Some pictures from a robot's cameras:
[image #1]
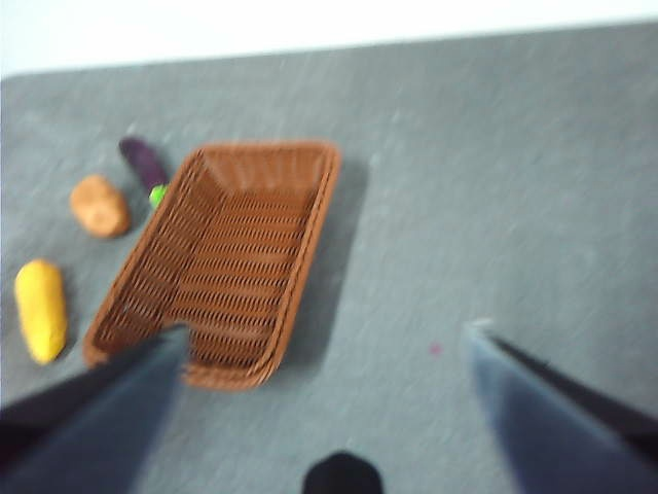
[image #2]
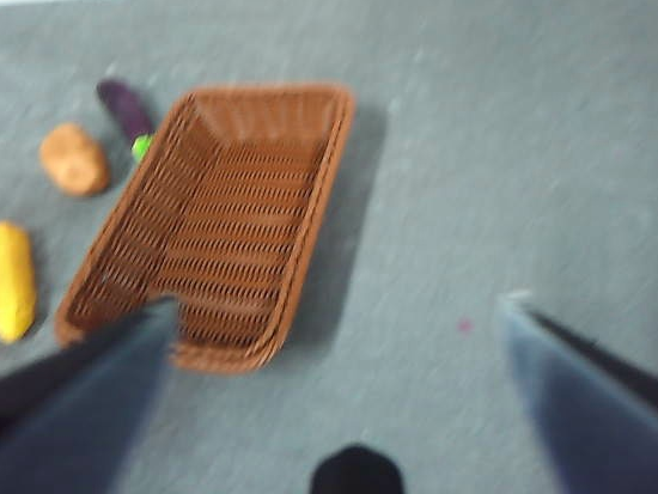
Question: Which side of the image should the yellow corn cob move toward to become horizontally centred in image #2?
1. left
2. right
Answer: 2

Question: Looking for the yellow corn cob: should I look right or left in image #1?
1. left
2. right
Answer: 1

